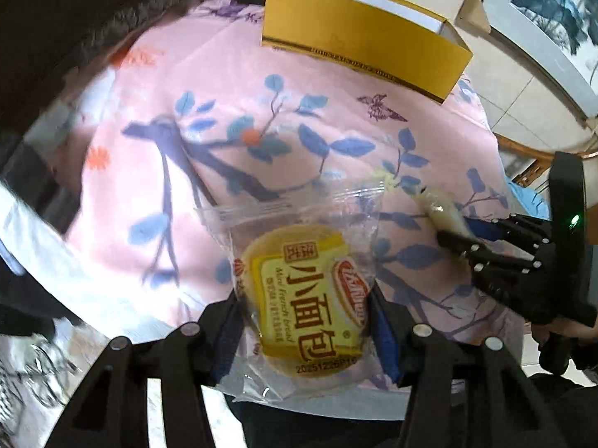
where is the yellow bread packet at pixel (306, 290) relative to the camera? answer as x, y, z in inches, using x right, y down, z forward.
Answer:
(0.0, 1.1, 3.8)
